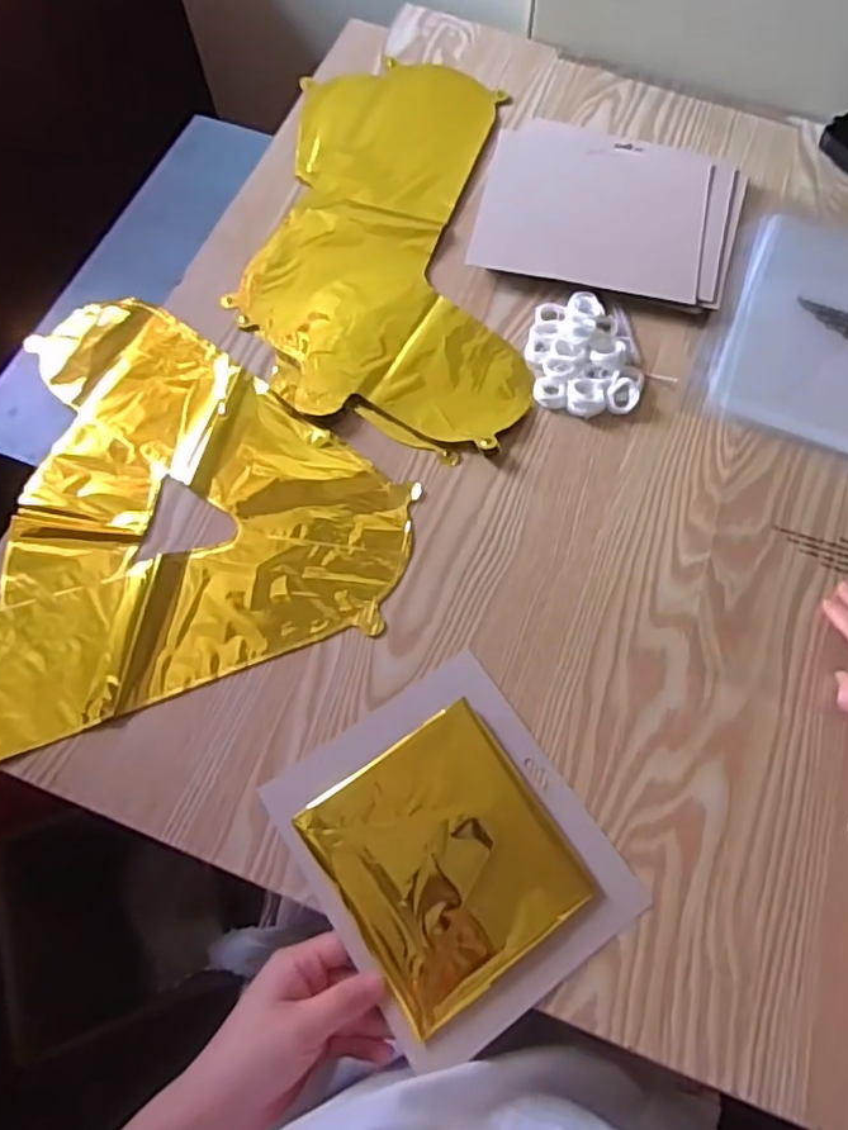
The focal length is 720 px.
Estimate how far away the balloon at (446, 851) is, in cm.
44.0
